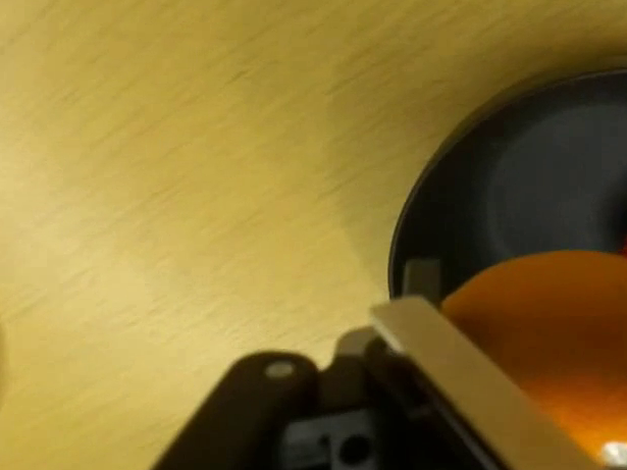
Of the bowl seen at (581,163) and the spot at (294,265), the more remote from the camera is the spot at (294,265).
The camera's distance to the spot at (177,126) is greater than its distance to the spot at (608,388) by 21.7 centimeters.
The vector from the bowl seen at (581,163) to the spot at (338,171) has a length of 10.9 centimeters.
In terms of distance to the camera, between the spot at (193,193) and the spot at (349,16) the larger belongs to the spot at (193,193).
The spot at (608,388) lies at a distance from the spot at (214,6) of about 23.7 centimeters.
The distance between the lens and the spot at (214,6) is 31.2 centimeters.
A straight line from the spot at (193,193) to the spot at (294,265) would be 6.0 centimeters long.
